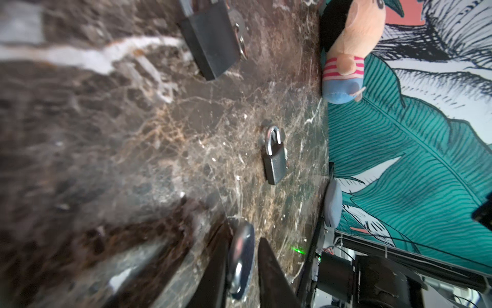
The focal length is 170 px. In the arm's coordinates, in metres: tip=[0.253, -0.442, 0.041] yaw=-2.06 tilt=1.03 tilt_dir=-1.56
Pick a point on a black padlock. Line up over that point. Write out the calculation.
Black padlock: at (274, 158)
Going straight down, the gripper lands at: (239, 248)
Gap right in the picture ≈ 0.073 m
Gap up in the picture ≈ 0.039 m
Picture right, in the arm's axes = (cos(yaw), sin(yaw)) = (cos(-2.06), sin(-2.06)) = (-0.470, -0.883)
Picture up, in the arm's axes = (-sin(yaw), cos(yaw)) = (0.883, -0.470)
Move = gap right × picture right + gap up × picture up = 0.073 × (-0.470, -0.883) + 0.039 × (0.883, -0.470) = (0.000, -0.083) m
New position = tip + move = (0.253, -0.442) + (0.000, -0.083) = (0.253, -0.525) m
Distance to move = √(0.000² + (-0.083)²) = 0.083 m
Lined up already (within 0.02 m)? 0.083 ≥ 0.02, so no
